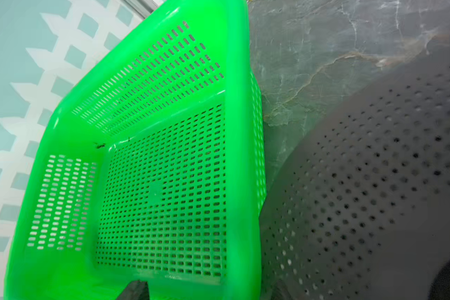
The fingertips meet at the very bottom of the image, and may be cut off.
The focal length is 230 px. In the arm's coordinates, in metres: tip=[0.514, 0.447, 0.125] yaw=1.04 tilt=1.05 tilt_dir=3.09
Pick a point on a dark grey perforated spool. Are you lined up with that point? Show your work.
Dark grey perforated spool: pixel (416, 177)
Where the gripper would land if lowered vertically: (232, 297)
Error right in the image ≈ 0.076 m
Error up in the image ≈ 0.044 m
Image right, in the arm's axes = (cos(yaw), sin(yaw)) = (cos(1.04), sin(1.04)) = (0.506, 0.862)
Image up, in the arm's axes = (-sin(yaw), cos(yaw)) = (-0.862, 0.506)
Move = error right * image right + error up * image up = 0.076 * (0.506, 0.862) + 0.044 * (-0.862, 0.506) = (0.001, 0.088) m
New position = tip + move = (0.514, 0.447) + (0.001, 0.088) = (0.515, 0.535) m
Length of the move = sqrt(0.001^2 + 0.088^2) = 0.088 m
Lined up (within 0.02 m)? 0.088 >= 0.02, so no
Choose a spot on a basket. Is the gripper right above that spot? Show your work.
Basket: pixel (146, 189)
Where the gripper would land if lowered vertically: (232, 297)
Error right in the image ≈ -0.193 m
Error up in the image ≈ 0.110 m
Image right, in the arm's axes = (cos(yaw), sin(yaw)) = (cos(1.04), sin(1.04)) = (0.506, 0.862)
Image up, in the arm's axes = (-sin(yaw), cos(yaw)) = (-0.862, 0.506)
Move = error right * image right + error up * image up = -0.193 * (0.506, 0.862) + 0.110 * (-0.862, 0.506) = (-0.192, -0.111) m
New position = tip + move = (0.514, 0.447) + (-0.192, -0.111) = (0.322, 0.336) m
Length of the move = sqrt((-0.192)^2 + (-0.111)^2) = 0.222 m
Lined up (within 0.02 m)? 0.222 >= 0.02, so no
